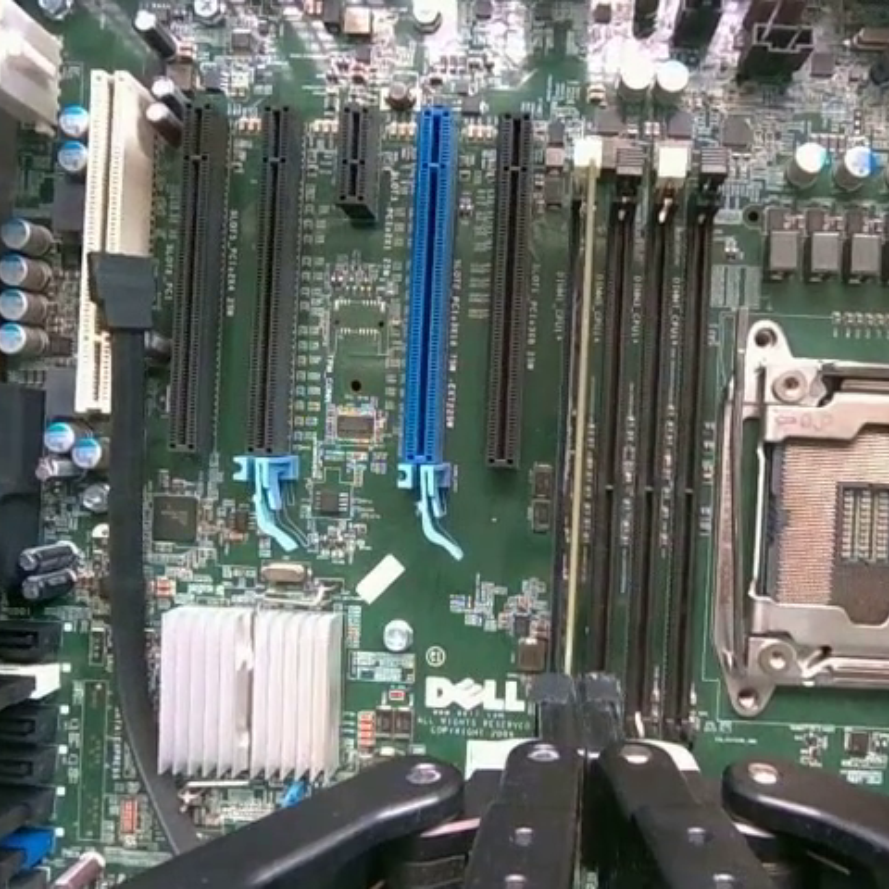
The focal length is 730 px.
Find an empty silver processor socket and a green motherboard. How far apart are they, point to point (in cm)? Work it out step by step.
Empty silver processor socket: at (873, 510), depth ≈ 18.9 cm
Green motherboard: at (412, 613), depth ≈ 19.3 cm
Offset across the image ≈ 12.4 cm
Depth offset = 19.3 − 18.9 = 0.4 cm
Straight-line distance = √(offset across the image² + depth offset²) = √(12.4² + 0.4²) = 12.4 cm
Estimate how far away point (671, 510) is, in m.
0.189
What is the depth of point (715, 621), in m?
0.190
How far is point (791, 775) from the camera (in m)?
0.099
